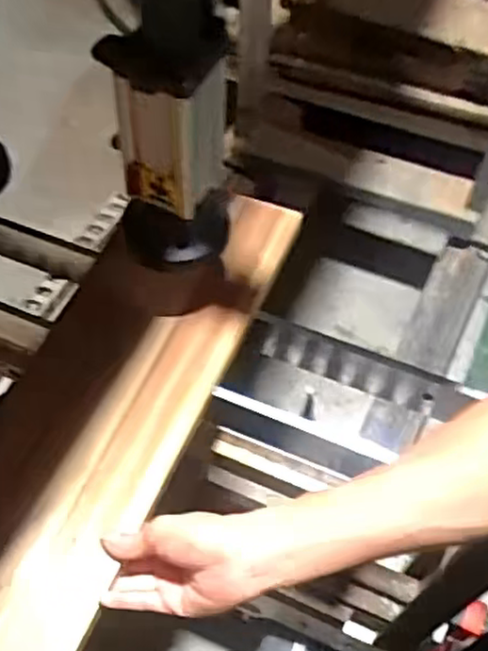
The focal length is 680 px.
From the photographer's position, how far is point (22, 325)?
71.0cm

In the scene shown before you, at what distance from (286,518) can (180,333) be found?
24.5cm

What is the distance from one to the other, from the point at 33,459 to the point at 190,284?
23.9 centimetres

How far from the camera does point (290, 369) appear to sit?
73.8 centimetres

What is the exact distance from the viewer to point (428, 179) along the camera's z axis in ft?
5.883

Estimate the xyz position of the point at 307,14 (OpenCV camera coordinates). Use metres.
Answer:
(0.139, -0.704, 1.927)

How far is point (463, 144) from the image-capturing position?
6.064ft

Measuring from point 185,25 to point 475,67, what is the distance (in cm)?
148.9

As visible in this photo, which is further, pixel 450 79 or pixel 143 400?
pixel 450 79

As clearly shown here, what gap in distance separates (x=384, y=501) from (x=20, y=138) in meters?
2.096

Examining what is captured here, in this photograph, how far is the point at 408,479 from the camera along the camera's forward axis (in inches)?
17.76

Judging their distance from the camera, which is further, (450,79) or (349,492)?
(450,79)

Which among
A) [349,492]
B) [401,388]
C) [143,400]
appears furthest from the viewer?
[401,388]

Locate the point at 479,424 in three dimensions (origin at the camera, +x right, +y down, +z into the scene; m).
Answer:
(0.151, 0.067, 0.451)

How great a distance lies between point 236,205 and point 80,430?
30.1 centimetres

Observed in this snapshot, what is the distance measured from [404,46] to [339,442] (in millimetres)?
1526

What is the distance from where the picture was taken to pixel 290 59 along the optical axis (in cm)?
201.4

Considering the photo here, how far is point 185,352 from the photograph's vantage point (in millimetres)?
644

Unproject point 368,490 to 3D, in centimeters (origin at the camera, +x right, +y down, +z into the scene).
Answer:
(8.5, 11.4, 46.0)

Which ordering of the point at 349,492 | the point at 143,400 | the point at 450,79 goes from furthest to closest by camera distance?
the point at 450,79 > the point at 143,400 > the point at 349,492

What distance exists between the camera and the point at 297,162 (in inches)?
74.49

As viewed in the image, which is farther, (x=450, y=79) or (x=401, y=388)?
(x=450, y=79)

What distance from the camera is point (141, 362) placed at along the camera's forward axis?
2.120 feet
